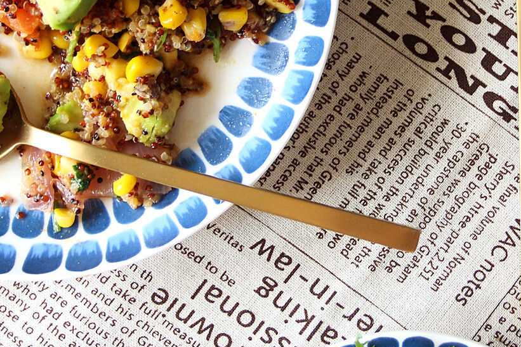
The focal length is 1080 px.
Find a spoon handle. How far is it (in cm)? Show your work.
Location: (230, 191)
Edges: (24, 138), (415, 243)
Apparent size = sqrt((415 - 24)**2 + (243 - 138)**2) = 405 px
Real size ~ 13.4 cm
Depth = focal length * real size / apparent size = 1080 * 13.4 / 405 = 35.7 cm
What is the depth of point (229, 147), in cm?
38.5
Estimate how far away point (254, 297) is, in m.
0.401
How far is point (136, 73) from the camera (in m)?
0.366
